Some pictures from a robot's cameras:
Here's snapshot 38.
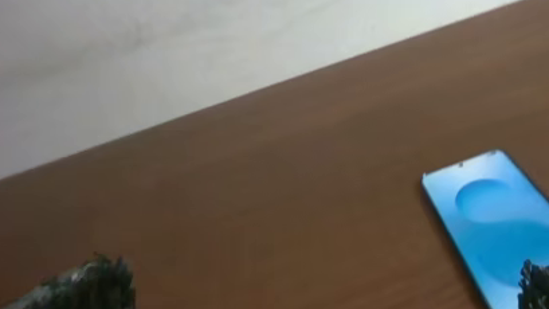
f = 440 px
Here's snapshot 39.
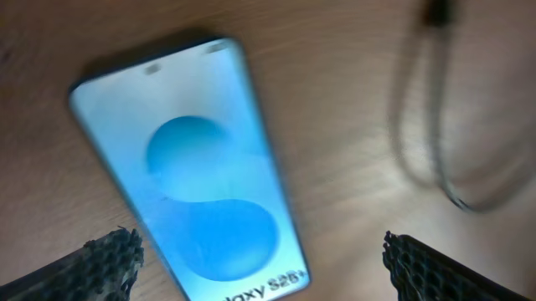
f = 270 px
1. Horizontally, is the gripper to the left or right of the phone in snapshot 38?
left
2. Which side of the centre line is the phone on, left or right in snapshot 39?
left
